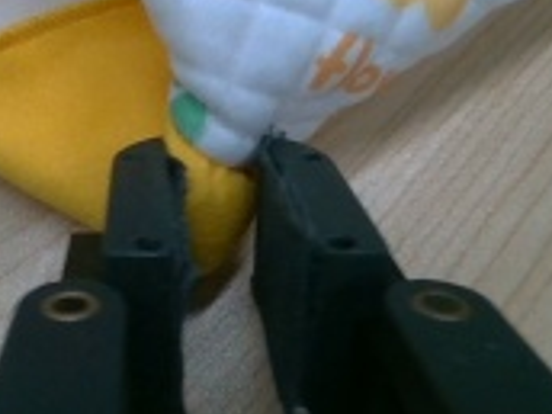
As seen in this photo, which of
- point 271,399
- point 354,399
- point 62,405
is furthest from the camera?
point 271,399

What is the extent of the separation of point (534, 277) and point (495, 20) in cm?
5.2

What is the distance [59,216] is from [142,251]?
41mm

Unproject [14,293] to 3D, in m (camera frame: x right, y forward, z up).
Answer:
(-0.042, 0.108, -0.014)

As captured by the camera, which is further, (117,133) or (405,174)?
(405,174)

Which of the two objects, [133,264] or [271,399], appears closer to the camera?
[133,264]

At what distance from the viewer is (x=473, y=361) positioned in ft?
0.22

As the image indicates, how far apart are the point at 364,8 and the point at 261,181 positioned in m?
0.03

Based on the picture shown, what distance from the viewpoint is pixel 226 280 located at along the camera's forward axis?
9.9 cm

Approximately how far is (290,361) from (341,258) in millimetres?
16

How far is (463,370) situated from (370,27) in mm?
45

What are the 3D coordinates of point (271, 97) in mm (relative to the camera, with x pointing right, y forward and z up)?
(-1, 90, 14)

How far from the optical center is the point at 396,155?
0.421ft

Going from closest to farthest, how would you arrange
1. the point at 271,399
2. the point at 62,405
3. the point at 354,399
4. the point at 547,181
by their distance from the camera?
the point at 62,405, the point at 354,399, the point at 271,399, the point at 547,181

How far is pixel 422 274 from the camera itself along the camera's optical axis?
0.396 ft

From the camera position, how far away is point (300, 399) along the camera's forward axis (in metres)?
0.08

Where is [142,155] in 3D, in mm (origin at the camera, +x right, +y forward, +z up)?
(-18, 91, 7)

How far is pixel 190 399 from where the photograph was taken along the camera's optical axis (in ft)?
0.35

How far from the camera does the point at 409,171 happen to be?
0.419 feet

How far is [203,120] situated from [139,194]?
0.01 m

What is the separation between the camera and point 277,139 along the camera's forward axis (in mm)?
96

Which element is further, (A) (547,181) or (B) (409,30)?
(A) (547,181)

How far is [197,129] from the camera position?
0.298 ft
